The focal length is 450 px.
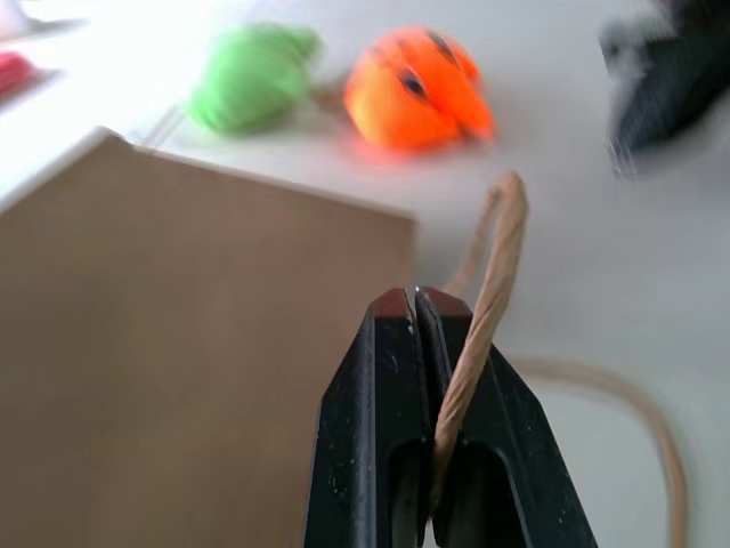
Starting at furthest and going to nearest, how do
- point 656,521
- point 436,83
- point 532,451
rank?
point 436,83 → point 656,521 → point 532,451

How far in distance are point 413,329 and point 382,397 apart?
0.016 meters

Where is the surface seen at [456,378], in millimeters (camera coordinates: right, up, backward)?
(13, -14, -61)

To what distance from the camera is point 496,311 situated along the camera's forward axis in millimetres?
67

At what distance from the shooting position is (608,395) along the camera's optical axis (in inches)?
6.48

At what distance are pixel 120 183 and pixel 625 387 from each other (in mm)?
207

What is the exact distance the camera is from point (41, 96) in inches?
15.54

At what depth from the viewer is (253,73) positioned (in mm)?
289

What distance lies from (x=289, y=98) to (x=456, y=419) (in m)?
0.274

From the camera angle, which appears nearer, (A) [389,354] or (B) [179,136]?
(A) [389,354]

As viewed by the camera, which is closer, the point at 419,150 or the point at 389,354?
the point at 389,354

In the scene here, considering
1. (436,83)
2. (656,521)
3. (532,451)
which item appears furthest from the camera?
(436,83)

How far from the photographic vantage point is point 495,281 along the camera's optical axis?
0.070m

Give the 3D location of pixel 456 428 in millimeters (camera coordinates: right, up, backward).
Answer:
(12, -20, -57)

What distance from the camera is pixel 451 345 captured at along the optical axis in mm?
65

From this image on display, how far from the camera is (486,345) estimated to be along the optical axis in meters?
0.065

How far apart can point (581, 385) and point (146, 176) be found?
187 mm

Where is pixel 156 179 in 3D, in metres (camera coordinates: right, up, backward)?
(-0.083, 0.038, -0.180)

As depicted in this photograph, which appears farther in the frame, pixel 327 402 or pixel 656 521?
pixel 656 521

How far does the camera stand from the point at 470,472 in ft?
0.189

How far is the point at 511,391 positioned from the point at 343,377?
0.024 meters

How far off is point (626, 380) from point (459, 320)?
13.5 cm

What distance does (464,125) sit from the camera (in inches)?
10.83
